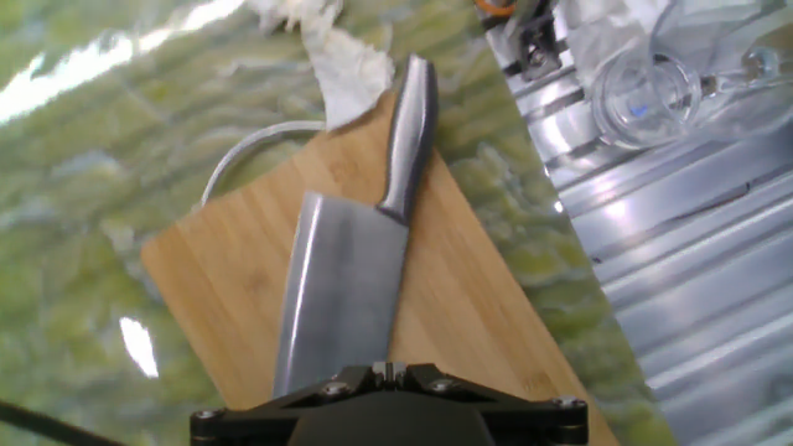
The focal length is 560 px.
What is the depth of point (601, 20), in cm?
41.3
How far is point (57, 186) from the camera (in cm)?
44.8
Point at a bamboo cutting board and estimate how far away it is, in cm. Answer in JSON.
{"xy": [465, 297], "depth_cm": 41.9}
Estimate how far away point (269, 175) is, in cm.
42.3
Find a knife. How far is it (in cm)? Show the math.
Pixel: (347, 285)
Edges: (300, 217), (408, 240)
Span in pixels = sqrt((408 - 300)^2 + (240 - 217)^2) = 110 px
Actual span ≈ 8.2 cm
Depth = focal length * actual span / span in pixels = 560 * 8.2 / 110 = 41.7 cm
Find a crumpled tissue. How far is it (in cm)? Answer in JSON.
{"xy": [335, 56], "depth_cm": 42.2}
